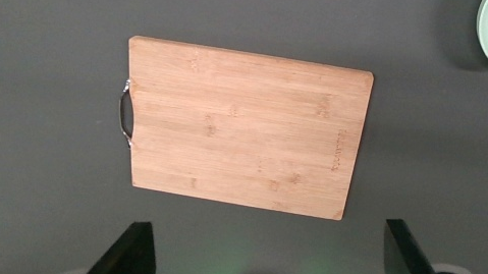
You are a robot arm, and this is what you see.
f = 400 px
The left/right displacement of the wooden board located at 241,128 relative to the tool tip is 6.6 centimeters left.
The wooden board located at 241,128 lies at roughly 56.0 centimeters from the camera.
